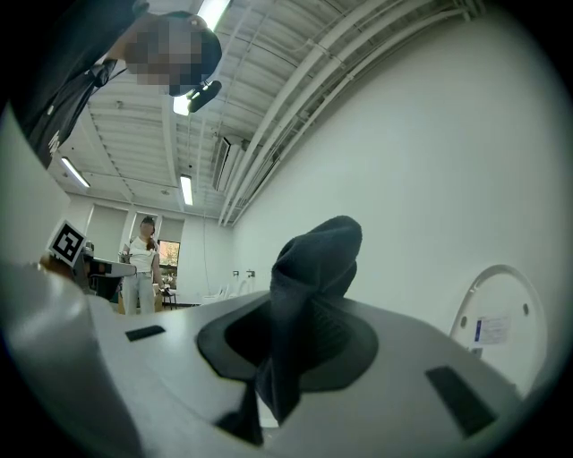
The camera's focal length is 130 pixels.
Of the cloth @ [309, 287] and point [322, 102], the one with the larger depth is point [322, 102].
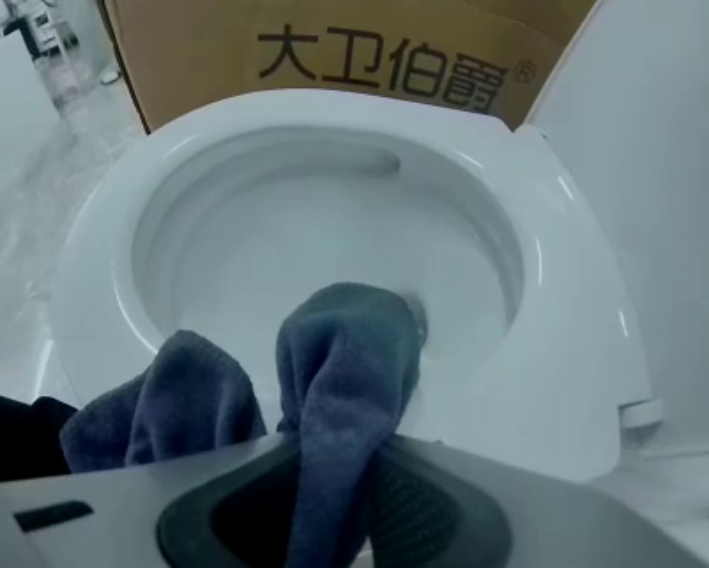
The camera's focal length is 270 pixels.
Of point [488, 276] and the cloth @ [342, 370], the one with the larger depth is point [488, 276].
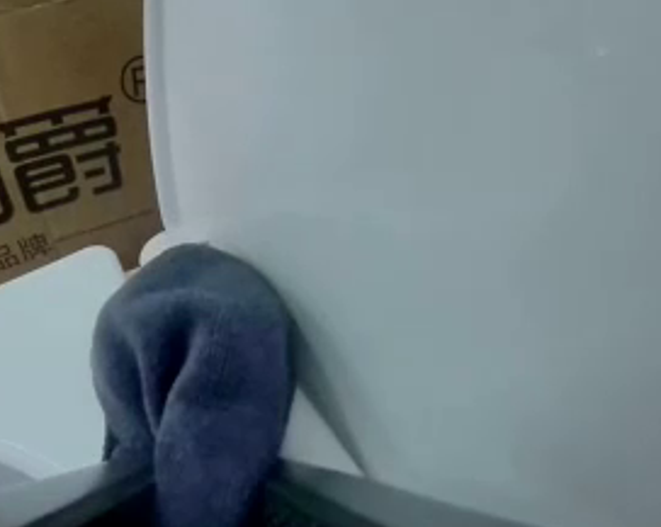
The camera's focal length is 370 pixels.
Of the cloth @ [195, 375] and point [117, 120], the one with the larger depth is point [117, 120].
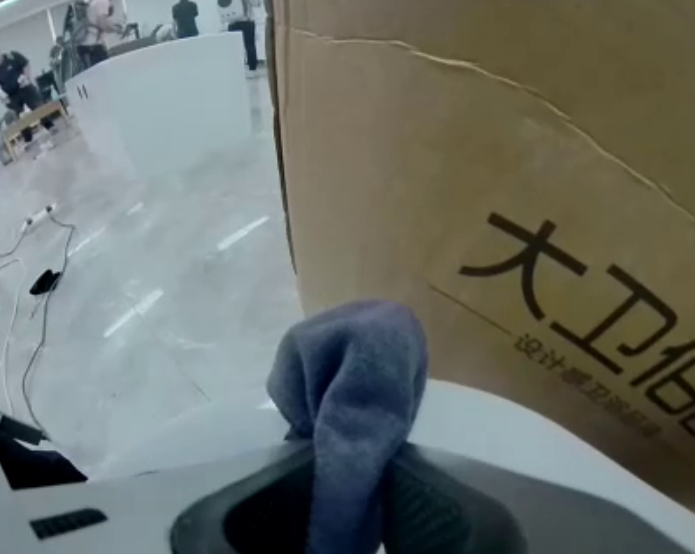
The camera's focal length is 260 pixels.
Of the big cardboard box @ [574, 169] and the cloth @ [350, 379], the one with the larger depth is the big cardboard box.
